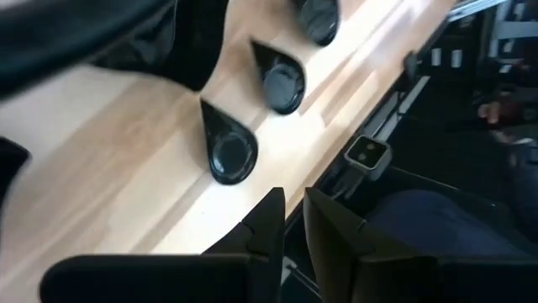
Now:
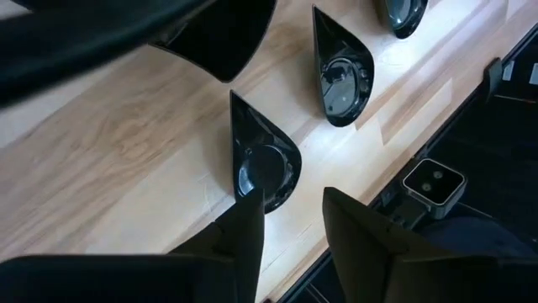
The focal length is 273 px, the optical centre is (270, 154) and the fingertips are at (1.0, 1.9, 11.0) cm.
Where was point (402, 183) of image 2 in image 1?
[345, 157]
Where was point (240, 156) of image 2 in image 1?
[212, 143]
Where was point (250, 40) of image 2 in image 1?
[210, 62]
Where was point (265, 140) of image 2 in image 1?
[229, 130]
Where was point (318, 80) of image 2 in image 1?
[262, 85]
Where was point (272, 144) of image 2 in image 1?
[235, 132]
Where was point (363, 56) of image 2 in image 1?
[294, 64]
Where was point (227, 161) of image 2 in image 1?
[203, 147]
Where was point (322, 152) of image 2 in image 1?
[274, 133]
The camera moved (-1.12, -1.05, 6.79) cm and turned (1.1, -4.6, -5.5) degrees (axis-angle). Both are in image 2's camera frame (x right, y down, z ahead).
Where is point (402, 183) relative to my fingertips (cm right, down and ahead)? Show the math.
In image 1: (345, 157)
Lens distortion: small
Corrected for the turn = (345, 157) rotated by (-1.1, 4.6, 5.5) degrees = (368, 171)
Shift in x = 368 - 402 = -34 px
Pixels from centre = 368 - 270 = 98 px
Depth = (focal length * move right - pixels from centre * move ahead) / shift = (273 * (-1.12) - 98 * 6.79) / (-34) = (-305.76 - 665.42) / (-34) = -971.18 / (-34) = 28.6 cm
Right of the camera = (x - centre x) * depth / focal length = (402 - 270) * 28.6 / 273 = 13.8 cm
Down from the camera = (y - centre y) * depth / focal length = (183 - 154) * 28.6 / 273 = 3.0 cm
Offset = (right, down, depth) - fingertips = (13.8, 3.0, 28.6) - (1.0, 1.9, 11.0) = (12.8, 1.1, 17.6) cm
If I closed now, would that point be between the fingertips? no
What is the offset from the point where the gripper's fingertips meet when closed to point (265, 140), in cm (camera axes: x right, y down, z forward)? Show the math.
In image 1: (229, 130)
Lens distortion: small
Corrected for the turn = (229, 130) rotated by (-1.1, 4.6, 5.5) degrees = (253, 133)
Shift in x = 253 - 265 = -12 px
Pixels from centre = 253 - 270 = -17 px
Depth = (focal length * move right - pixels from centre * move ahead) / shift = (273 * (-1.12) - (-17) * 6.79) / (-12) = (-305.76 - (-115.43)) / (-12) = -190.33 / (-12) = 15.9 cm
Right of the camera = (x - centre x) * depth / focal length = (265 - 270) * 15.9 / 273 = -0.3 cm
Down from the camera = (y - centre y) * depth / focal length = (140 - 154) * 15.9 / 273 = -0.8 cm
Offset = (right, down, depth) - fingertips = (-0.3, -0.8, 15.9) - (1.0, 1.9, 11.0) = (-1.3, -2.7, 4.9) cm
If I closed now, would that point be between the fingertips? no
